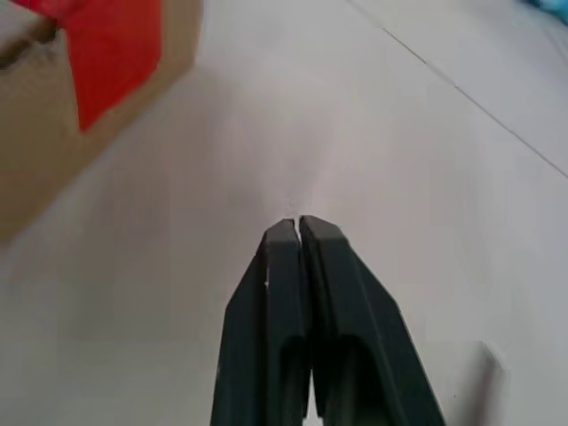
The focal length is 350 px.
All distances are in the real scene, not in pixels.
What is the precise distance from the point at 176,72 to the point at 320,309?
0.121m

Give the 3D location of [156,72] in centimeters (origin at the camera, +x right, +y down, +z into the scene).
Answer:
(-4.7, -5.3, 13.2)

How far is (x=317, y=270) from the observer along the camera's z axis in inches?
2.65

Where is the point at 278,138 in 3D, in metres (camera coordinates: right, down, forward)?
(0.000, -0.035, 0.167)

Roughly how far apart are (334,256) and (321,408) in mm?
28

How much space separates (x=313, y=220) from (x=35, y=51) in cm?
7.6

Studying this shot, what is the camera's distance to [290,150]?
6.53 inches

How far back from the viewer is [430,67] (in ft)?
0.841

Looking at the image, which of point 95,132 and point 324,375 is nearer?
point 324,375

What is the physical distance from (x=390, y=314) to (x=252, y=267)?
29 mm

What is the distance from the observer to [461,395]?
139 millimetres

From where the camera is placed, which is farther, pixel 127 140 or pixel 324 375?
pixel 127 140

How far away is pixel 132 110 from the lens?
0.426 feet

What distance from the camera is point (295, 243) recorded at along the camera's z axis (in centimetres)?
7.5

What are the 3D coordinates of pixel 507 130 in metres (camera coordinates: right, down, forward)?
(0.167, -0.059, 0.253)

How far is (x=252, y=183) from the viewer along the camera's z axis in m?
0.151

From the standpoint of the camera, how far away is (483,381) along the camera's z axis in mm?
145

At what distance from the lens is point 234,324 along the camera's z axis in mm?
64

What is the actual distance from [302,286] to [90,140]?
0.306 ft
